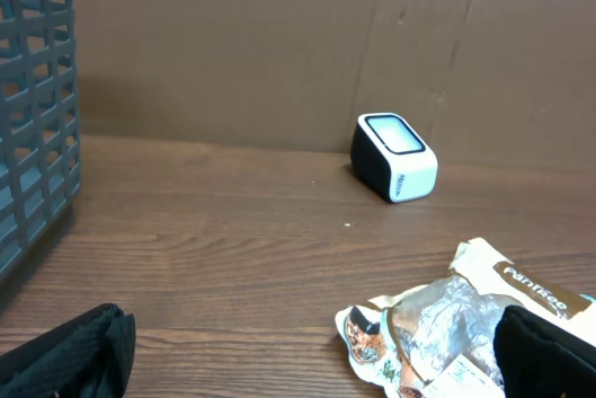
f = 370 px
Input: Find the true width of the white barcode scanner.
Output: 5.6in
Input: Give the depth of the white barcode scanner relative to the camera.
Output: 19.4in
